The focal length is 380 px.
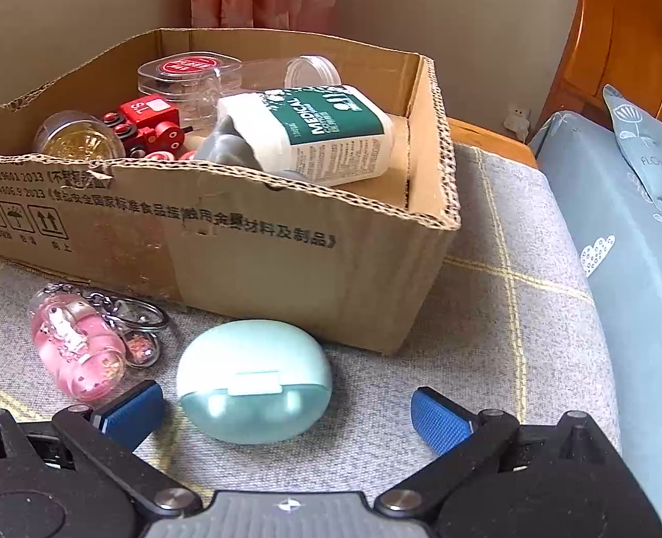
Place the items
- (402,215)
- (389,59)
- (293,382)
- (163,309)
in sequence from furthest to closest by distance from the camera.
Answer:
(389,59)
(163,309)
(293,382)
(402,215)

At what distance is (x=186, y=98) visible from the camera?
23.1 cm

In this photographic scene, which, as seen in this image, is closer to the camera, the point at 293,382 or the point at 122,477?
the point at 122,477

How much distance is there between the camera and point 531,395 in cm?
16.5

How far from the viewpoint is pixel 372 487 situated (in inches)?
5.08

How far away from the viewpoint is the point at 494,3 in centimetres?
92.2

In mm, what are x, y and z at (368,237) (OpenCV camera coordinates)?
(12, -10, 119)

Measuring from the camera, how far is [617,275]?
1.859 ft

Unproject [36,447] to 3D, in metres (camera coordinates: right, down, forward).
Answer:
(-0.071, 0.043, 0.066)

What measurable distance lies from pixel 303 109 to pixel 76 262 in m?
0.14

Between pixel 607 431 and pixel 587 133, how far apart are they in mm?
963

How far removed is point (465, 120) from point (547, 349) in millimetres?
1252

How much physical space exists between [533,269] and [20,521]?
269mm

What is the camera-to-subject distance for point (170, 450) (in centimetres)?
12.6

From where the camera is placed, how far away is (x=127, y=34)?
45.6cm

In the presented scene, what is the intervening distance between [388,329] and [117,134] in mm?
179

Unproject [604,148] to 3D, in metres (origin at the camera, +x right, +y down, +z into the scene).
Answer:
(0.718, -0.325, 0.781)

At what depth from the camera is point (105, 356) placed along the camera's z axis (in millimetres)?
125

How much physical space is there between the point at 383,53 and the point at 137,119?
205 millimetres

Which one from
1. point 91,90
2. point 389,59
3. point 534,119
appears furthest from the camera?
point 534,119

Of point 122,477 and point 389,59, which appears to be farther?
point 389,59

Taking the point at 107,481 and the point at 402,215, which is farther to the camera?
the point at 402,215

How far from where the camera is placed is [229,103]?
0.19m
